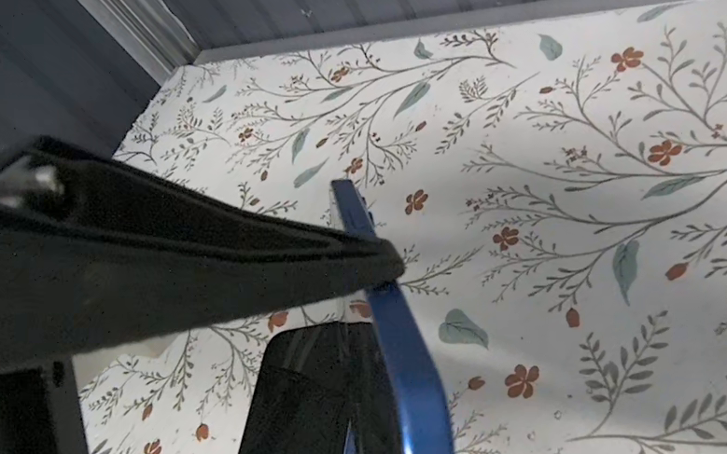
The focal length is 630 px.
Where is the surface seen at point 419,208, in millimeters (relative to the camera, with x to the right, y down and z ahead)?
(36, -10, 383)

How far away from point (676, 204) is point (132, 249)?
25.8cm

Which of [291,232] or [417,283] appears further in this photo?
[417,283]

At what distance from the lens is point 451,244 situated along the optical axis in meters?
0.351

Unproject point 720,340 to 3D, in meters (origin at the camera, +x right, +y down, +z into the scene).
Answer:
(0.146, 0.043, 0.235)

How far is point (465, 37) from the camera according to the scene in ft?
1.512

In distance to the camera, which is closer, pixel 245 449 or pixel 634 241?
pixel 634 241

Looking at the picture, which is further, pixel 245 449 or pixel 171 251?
pixel 245 449

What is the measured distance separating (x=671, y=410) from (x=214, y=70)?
0.546 m

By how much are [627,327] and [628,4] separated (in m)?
0.216

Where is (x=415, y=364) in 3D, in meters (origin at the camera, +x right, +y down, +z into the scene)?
(0.009, 0.020, 0.097)

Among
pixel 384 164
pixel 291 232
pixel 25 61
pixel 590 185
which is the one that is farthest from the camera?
pixel 25 61

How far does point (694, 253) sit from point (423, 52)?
0.888 ft

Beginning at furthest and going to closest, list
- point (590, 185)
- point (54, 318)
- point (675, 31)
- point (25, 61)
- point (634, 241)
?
point (25, 61)
point (675, 31)
point (590, 185)
point (634, 241)
point (54, 318)

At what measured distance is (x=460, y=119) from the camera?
41.0 centimetres

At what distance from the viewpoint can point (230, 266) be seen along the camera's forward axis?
10.7cm

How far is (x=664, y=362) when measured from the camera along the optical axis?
0.242m

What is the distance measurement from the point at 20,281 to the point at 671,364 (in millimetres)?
232

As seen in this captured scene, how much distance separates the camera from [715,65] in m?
0.318

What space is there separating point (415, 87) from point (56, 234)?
14.99 inches

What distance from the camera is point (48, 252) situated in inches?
3.69

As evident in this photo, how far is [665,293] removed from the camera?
26.0 cm

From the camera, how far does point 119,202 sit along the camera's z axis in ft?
0.450
